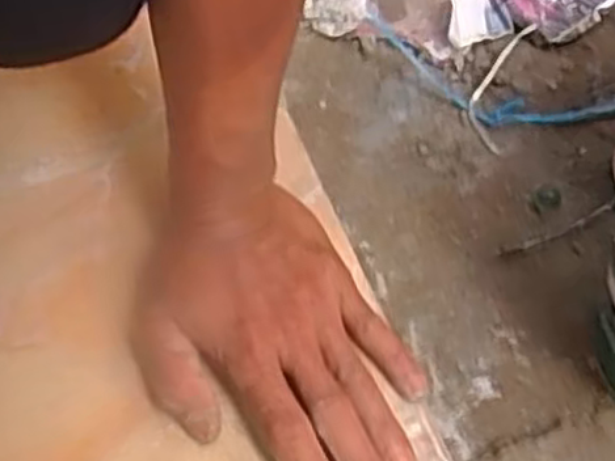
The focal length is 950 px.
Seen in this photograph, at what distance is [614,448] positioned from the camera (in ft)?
1.50

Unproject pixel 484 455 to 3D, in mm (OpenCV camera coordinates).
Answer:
(84, 105, 459)

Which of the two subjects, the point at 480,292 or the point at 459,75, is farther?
the point at 459,75

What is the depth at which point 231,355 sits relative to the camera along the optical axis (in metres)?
0.46

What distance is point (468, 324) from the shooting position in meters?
0.50

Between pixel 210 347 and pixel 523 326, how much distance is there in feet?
0.53

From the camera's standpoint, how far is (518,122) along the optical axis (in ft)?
1.82

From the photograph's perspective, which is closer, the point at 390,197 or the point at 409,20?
the point at 390,197

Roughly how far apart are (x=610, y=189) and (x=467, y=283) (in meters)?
0.10

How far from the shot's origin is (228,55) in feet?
1.26

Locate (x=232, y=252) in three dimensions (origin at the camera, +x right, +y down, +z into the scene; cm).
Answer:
(-3.6, 1.0, 47.8)

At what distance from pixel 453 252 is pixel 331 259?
0.08 metres

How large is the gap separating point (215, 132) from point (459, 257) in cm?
16.5

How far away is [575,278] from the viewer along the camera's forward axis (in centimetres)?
51.1

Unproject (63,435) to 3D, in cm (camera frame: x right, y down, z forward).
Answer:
(-11.3, 9.4, 46.9)

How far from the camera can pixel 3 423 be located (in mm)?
474

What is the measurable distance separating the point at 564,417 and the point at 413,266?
0.11m

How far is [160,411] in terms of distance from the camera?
1.553 feet

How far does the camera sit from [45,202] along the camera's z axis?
535mm

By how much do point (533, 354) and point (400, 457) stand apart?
0.09 meters
